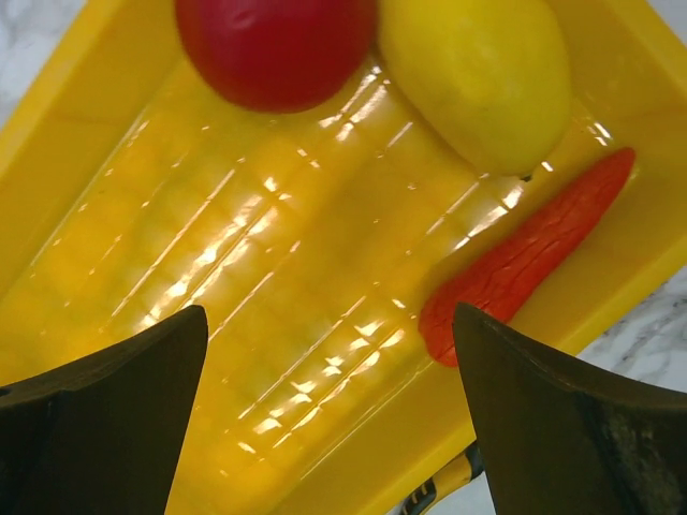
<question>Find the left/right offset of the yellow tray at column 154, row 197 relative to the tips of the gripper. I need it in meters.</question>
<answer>0.101 left</answer>
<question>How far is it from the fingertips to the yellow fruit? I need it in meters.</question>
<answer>0.116</answer>
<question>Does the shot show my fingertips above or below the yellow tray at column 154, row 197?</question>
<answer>below</answer>
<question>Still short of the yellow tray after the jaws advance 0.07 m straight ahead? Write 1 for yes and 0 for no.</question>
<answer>1</answer>
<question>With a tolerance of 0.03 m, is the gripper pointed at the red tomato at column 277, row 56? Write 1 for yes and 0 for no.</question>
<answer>0</answer>
